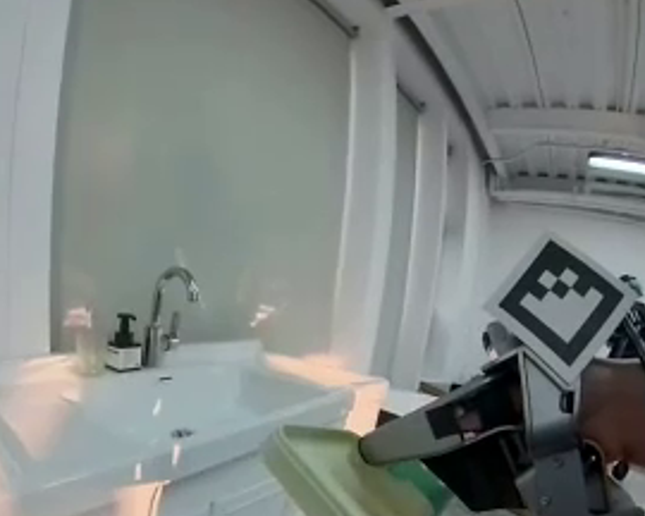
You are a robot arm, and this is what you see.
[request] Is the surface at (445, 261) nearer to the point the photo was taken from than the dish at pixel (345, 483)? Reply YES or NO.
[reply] NO
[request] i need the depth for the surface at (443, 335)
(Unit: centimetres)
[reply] about 368.1 cm
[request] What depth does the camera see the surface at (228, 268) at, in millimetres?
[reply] about 1367 mm
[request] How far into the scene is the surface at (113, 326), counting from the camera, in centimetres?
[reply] about 92.8 cm
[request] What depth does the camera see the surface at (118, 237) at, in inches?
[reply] about 38.1 in
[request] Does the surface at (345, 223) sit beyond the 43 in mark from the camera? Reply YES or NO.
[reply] YES
